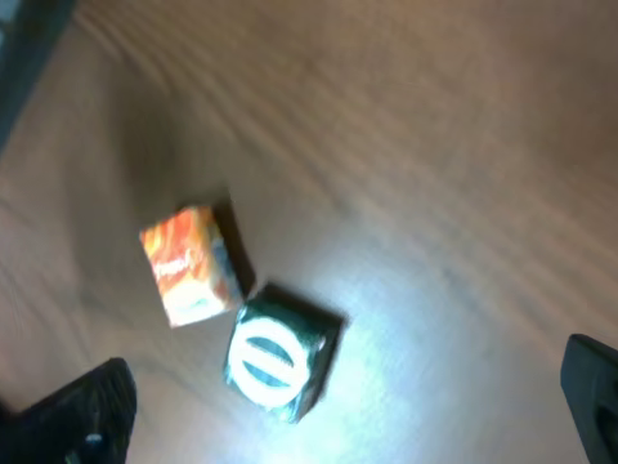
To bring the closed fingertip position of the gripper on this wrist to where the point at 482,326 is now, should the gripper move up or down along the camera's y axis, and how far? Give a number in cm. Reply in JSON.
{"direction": "down", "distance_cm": 2.1}

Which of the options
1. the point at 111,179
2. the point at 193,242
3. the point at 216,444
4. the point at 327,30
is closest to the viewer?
the point at 327,30

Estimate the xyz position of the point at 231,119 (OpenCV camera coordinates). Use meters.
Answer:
(-0.055, -0.081, 0.304)

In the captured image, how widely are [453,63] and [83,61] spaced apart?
310 millimetres

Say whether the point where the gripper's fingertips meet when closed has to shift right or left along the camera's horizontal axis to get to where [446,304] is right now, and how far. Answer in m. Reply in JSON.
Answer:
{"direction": "right", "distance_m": 0.076}

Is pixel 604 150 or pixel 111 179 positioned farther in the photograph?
pixel 111 179

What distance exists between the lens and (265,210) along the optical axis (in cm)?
29.5

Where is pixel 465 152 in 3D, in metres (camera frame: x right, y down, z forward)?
(0.090, -0.046, 0.235)

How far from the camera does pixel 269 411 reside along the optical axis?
0.907ft

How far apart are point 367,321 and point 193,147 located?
18.1cm

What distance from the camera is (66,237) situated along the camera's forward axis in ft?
1.278

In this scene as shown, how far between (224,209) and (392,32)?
165 mm

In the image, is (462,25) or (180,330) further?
(180,330)

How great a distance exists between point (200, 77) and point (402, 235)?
190 millimetres

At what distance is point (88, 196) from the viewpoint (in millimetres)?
373

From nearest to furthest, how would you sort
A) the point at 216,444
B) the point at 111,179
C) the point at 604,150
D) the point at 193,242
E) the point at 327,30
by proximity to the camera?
the point at 604,150, the point at 327,30, the point at 193,242, the point at 216,444, the point at 111,179

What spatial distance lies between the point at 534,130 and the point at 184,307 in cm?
24.6

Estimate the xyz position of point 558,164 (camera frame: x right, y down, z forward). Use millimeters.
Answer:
(133, -36, 214)

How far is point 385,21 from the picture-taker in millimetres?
250

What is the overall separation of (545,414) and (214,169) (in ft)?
0.870

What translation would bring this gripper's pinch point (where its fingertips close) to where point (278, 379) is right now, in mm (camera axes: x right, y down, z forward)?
(-25, 60, 176)

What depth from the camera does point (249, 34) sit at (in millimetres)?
293

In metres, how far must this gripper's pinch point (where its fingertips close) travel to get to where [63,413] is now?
0.052

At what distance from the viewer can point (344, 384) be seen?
277 mm

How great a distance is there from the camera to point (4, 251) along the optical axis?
0.433 m

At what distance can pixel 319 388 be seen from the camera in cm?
28.3

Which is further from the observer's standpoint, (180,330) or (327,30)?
(180,330)
